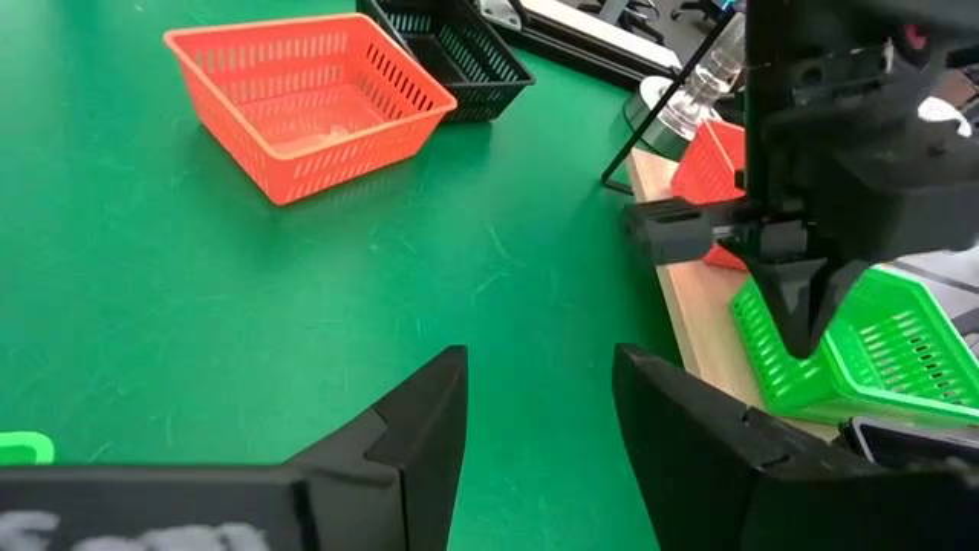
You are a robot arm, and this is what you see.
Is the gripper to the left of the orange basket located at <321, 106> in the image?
no

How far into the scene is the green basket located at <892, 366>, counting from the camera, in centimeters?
35.6

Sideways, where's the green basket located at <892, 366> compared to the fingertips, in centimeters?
right: 28.1

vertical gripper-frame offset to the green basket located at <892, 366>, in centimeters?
down: 12.8

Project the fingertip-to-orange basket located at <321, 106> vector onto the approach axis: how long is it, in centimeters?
30.8

